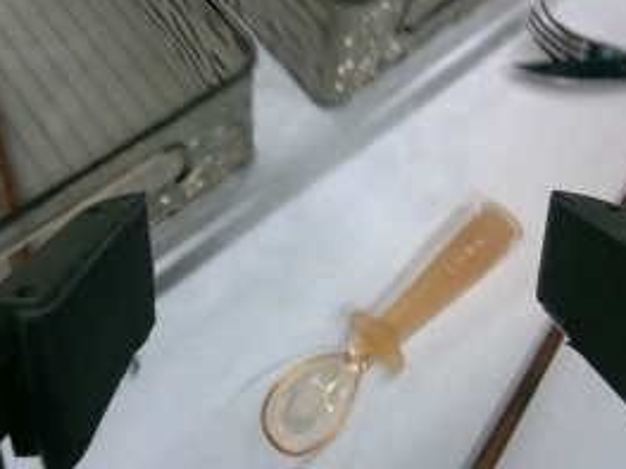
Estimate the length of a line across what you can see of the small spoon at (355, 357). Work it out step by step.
Actual size ≈ 13.0 cm
Opposite edges: (271, 442), (503, 210)
Size in pixels = √((503 − 271)² + (442 − 210)²) = 328 px
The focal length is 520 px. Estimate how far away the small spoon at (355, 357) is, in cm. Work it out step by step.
Depth = focal length × actual size ÷ size in pixels = 520 × 13.0 ÷ 328 = 20.6 cm
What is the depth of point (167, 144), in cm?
16.2
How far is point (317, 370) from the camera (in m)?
0.20
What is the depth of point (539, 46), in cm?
26.0
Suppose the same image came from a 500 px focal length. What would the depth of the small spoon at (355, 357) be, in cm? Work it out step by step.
Depth = focal length × actual size ÷ size in pixels = 500 × 13.0 ÷ 328 = 19.8 cm
